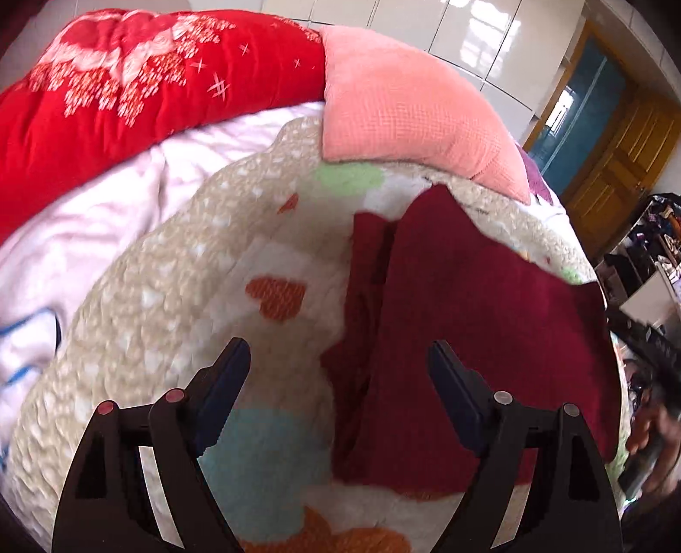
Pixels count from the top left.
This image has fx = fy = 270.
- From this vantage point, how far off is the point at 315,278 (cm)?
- 21 cm or so.
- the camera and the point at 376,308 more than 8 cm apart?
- Yes
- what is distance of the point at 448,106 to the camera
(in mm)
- 292 mm from the camera.
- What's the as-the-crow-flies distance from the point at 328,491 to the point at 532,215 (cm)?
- It comes to 55 cm.
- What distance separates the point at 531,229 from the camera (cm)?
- The depth is 39 cm.
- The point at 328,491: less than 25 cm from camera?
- Yes
